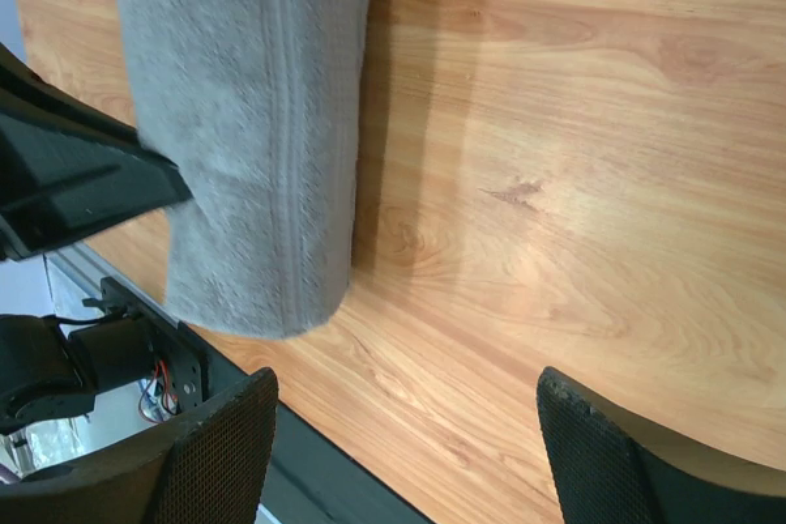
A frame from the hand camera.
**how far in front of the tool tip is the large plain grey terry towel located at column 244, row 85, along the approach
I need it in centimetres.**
Looks like 11.8 centimetres.

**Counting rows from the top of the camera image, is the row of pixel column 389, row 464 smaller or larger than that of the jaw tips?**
The row number is larger for pixel column 389, row 464.

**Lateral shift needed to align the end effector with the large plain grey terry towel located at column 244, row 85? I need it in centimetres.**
It comes to 6.6 centimetres left.

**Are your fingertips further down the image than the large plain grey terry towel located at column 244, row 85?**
Yes.

